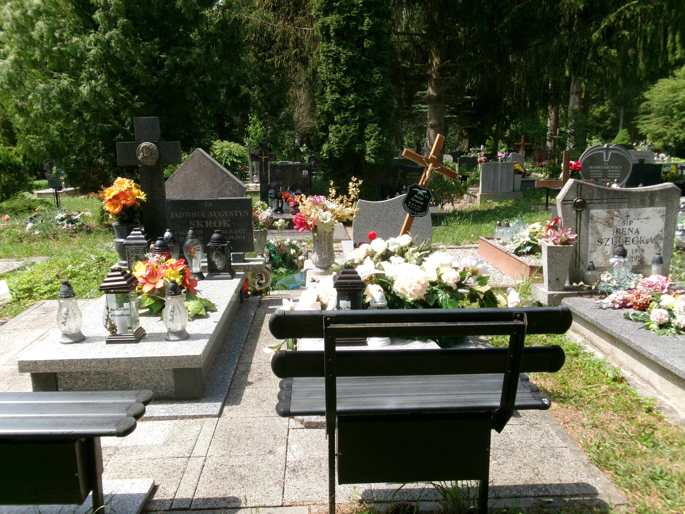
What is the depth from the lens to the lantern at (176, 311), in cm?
315.5
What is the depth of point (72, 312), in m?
3.055
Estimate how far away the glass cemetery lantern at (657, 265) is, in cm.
429.5
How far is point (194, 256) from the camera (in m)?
4.519
